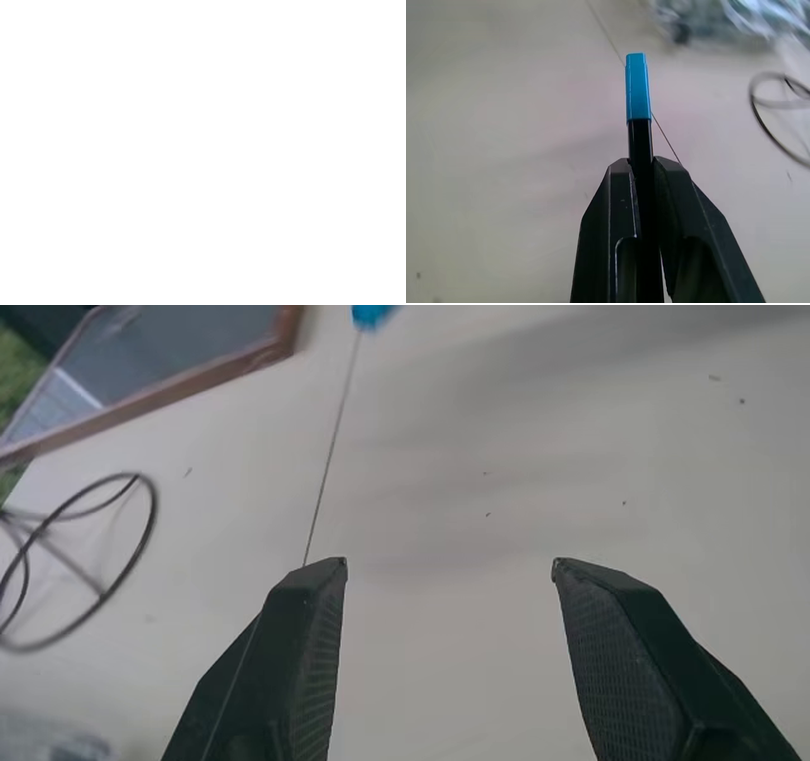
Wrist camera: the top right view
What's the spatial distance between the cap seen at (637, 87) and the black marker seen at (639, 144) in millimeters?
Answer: 28 mm
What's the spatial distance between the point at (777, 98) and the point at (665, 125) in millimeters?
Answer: 226 mm
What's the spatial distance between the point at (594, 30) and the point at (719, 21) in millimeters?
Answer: 196 mm
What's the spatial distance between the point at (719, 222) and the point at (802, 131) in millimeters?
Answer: 389 mm
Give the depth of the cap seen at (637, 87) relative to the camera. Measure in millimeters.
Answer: 106 mm
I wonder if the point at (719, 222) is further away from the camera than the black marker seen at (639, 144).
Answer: No
